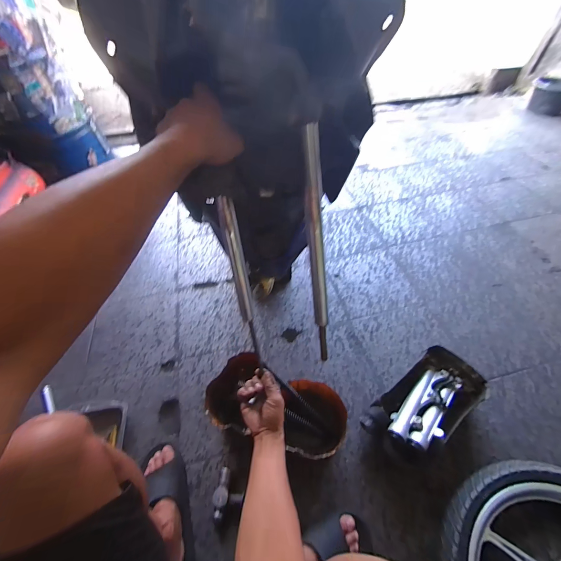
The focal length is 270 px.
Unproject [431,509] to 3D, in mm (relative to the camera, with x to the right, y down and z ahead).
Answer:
(360, 544, 635)

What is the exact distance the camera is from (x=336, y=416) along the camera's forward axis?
27.87 inches

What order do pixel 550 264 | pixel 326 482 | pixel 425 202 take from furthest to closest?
pixel 425 202
pixel 550 264
pixel 326 482

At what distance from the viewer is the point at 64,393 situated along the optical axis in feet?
2.672

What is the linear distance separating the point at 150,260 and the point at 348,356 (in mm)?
900

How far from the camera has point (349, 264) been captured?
111.3 centimetres

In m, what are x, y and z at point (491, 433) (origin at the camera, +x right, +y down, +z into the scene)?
(0.570, 0.414, 0.724)

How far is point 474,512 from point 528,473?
167 millimetres

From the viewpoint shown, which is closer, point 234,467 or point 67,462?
point 67,462

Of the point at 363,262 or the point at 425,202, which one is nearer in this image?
the point at 363,262

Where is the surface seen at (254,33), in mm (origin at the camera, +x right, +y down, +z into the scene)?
(-26, -246, 266)

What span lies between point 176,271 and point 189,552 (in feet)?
2.828

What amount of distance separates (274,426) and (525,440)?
0.709 meters

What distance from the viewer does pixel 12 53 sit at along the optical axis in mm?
1022

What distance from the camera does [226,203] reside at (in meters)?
0.434

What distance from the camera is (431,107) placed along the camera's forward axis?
2.178 meters

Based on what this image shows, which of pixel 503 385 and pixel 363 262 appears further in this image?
pixel 363 262

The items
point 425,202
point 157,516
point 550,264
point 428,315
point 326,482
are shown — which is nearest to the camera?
point 157,516

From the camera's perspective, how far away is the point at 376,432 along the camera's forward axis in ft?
2.222

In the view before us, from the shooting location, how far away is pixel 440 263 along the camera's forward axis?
1.109 metres

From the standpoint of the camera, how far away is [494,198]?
1359mm

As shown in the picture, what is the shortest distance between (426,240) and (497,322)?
16.59 inches

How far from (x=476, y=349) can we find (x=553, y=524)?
1.384 ft
